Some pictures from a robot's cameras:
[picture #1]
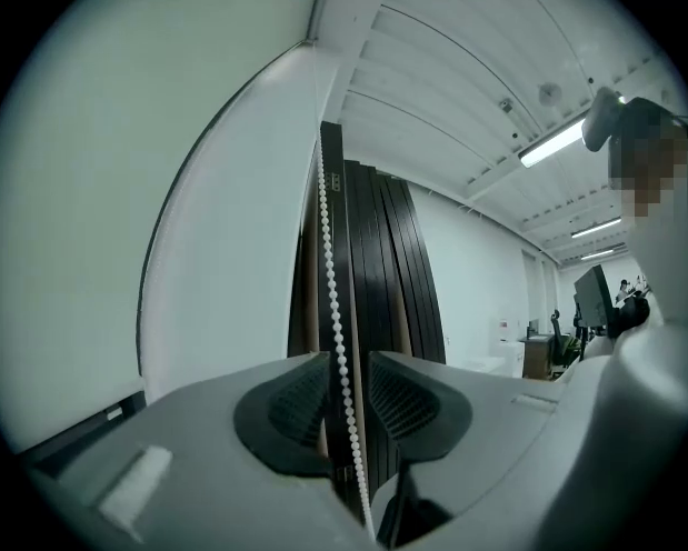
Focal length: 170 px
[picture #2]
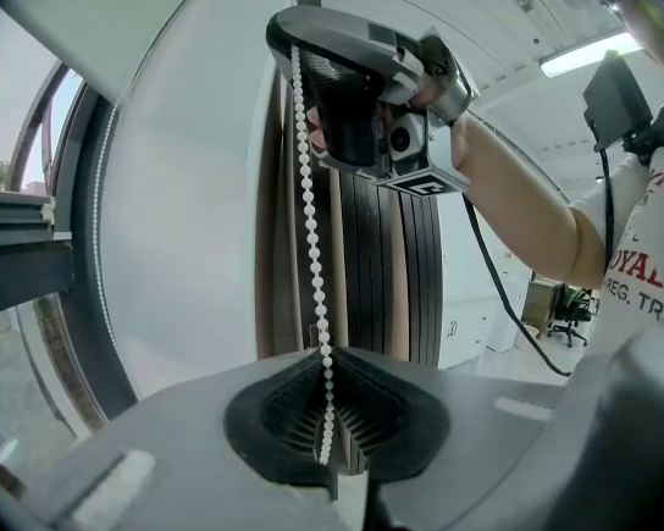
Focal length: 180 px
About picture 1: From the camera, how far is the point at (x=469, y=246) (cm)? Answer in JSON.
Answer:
{"value_cm": 190.2}
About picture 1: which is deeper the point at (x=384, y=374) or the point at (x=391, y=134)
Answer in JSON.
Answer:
{"value": "point at (x=391, y=134)"}
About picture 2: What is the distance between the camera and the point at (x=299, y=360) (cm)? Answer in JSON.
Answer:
{"value_cm": 9.0}
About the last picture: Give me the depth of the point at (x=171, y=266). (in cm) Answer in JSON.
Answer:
{"value_cm": 21.0}
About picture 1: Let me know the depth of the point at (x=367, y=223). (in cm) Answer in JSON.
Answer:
{"value_cm": 48.9}
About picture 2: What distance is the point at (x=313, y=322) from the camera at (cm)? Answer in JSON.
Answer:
{"value_cm": 30.7}
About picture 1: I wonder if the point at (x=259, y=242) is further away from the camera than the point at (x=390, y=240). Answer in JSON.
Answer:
{"value": false}
